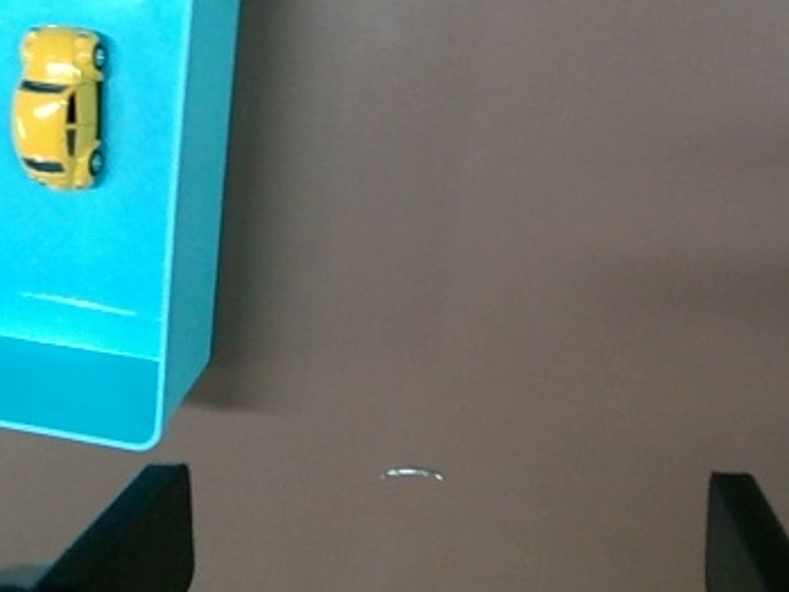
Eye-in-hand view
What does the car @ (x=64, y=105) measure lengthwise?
102 mm
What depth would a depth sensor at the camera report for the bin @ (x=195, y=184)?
510 mm
